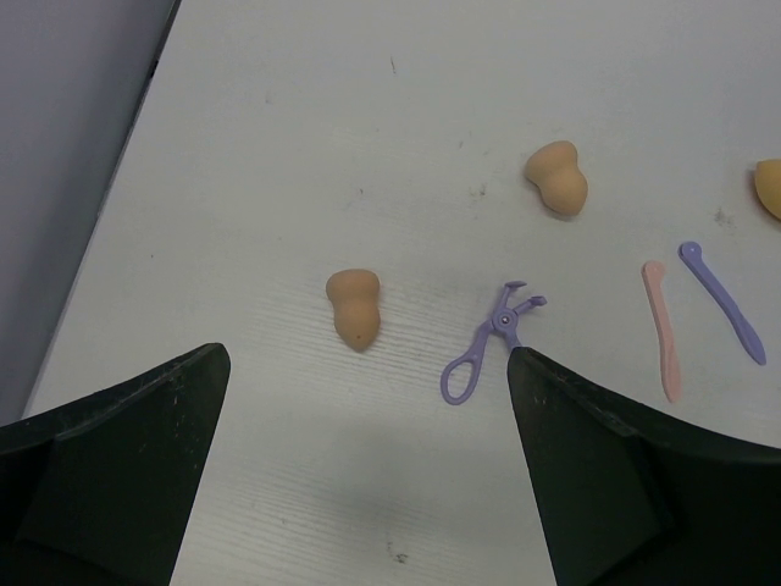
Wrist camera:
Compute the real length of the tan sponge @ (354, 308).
0.056m
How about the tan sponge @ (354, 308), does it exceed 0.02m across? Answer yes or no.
yes
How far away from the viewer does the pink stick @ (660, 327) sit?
0.353m
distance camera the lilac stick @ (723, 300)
0.358m
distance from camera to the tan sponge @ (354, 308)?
0.327m
